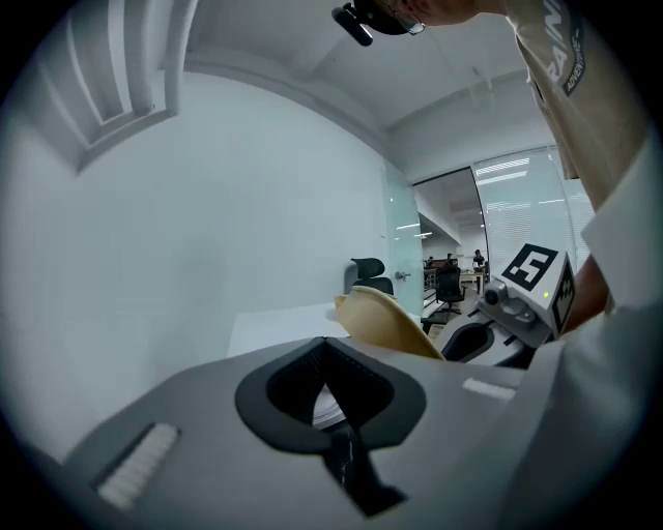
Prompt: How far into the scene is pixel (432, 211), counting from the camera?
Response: ~124 inches

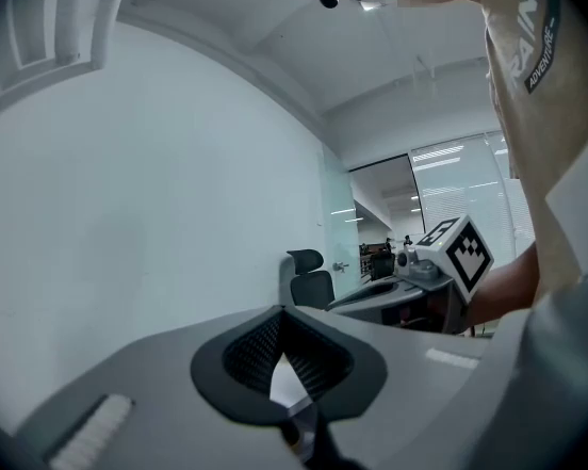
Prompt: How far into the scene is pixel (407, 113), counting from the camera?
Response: ~64 inches

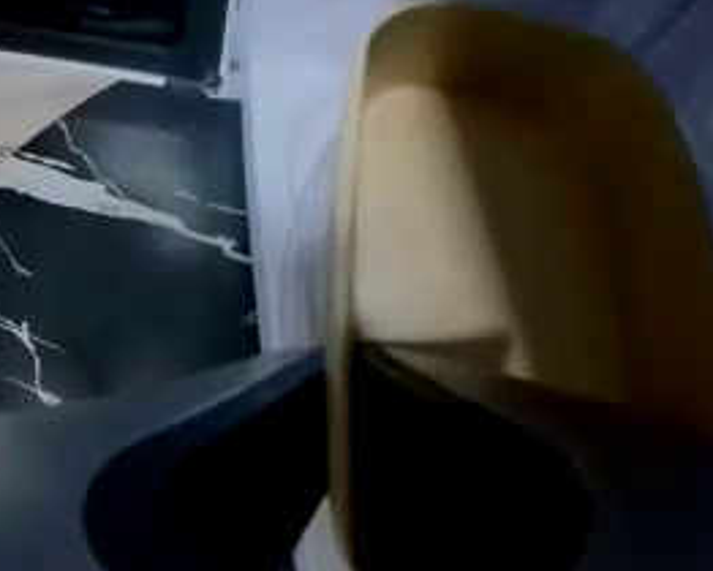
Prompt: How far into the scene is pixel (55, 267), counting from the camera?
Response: ~7 inches

